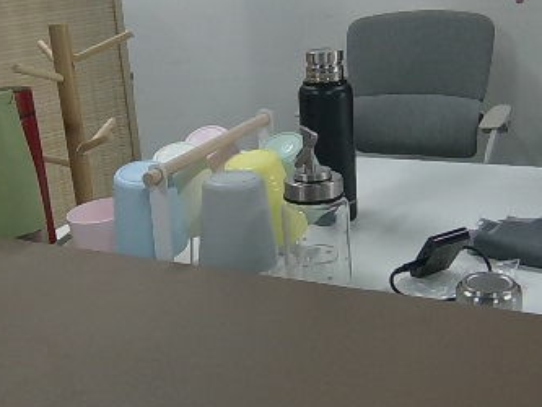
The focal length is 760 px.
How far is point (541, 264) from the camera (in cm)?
82.1
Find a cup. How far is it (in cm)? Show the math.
Pixel: (236, 240)
Edge pixels: (202, 221), (271, 221)
Apparent span = 271 - 202 = 69 px
Physical span ≈ 6.1 cm
Depth = focal length · physical span / apparent span = 760 · 6.1 / 69 = 67.2 cm
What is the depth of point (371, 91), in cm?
235.6
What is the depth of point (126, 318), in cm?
56.3
